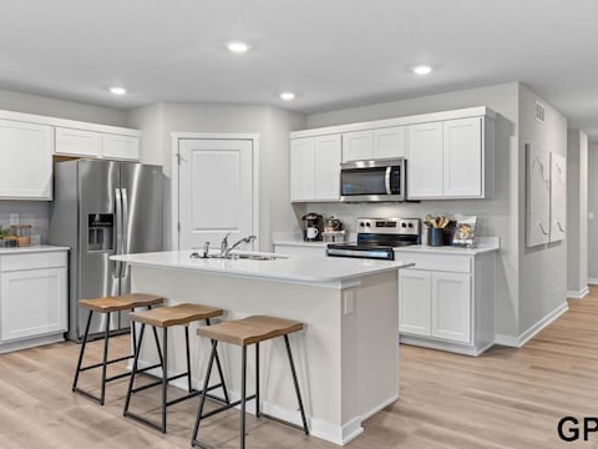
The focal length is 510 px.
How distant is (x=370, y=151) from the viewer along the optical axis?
16.9 feet

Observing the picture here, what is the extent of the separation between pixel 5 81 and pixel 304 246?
3168mm

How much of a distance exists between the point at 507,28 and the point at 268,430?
9.35 feet

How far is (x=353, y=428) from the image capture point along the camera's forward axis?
279cm

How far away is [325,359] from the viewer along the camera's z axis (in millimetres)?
2807

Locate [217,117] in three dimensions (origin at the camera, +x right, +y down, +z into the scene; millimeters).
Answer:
(-881, -1153, 5578)

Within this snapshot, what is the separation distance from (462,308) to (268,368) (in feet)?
6.56

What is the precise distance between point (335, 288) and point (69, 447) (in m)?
1.60

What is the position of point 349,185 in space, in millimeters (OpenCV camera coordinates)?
(525, -408, 5334)

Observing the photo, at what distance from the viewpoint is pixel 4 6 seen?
2976 mm

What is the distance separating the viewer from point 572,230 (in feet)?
23.5

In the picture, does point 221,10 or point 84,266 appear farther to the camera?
point 84,266

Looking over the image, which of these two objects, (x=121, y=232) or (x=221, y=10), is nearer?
(x=221, y=10)

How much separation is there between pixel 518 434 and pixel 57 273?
4013mm

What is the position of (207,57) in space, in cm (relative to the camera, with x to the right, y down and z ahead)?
(-70, -128, 395)

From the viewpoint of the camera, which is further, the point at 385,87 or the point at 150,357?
the point at 385,87

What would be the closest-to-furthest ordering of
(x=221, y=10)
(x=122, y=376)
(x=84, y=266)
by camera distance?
(x=221, y=10), (x=122, y=376), (x=84, y=266)

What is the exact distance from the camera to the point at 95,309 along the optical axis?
331 centimetres

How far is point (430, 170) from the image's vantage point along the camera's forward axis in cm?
478

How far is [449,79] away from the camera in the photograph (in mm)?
4484

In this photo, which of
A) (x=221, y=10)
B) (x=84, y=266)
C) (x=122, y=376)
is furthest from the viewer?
(x=84, y=266)

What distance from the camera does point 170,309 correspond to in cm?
316

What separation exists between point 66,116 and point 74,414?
339 cm
